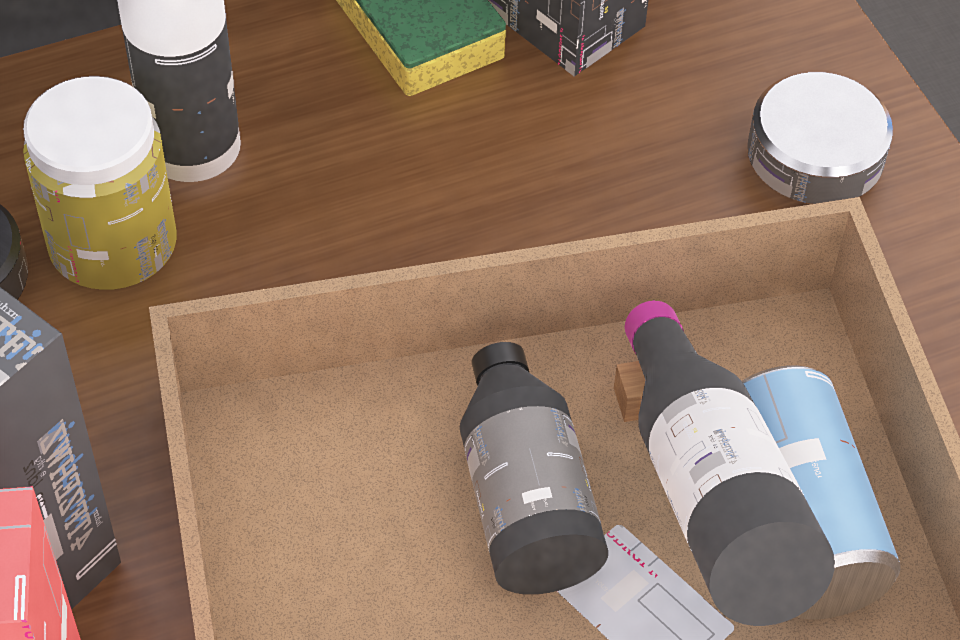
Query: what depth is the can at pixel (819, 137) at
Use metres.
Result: 1.20
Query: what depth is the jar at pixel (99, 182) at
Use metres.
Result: 1.09
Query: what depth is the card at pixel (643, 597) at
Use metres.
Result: 1.05
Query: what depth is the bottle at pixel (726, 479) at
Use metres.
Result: 0.94
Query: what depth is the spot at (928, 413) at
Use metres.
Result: 1.04
